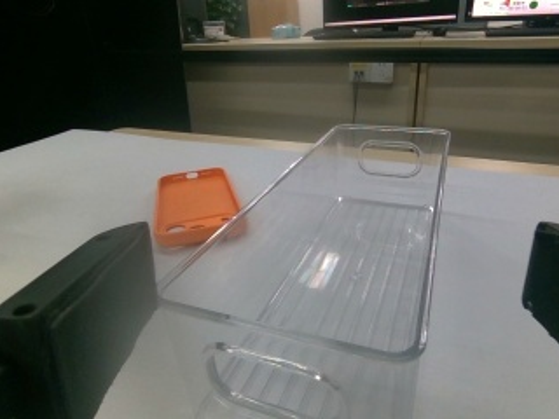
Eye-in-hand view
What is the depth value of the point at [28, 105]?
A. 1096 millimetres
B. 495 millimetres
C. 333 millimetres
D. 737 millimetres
A.
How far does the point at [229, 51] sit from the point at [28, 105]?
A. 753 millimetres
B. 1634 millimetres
A.
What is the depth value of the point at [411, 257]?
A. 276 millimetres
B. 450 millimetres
A.
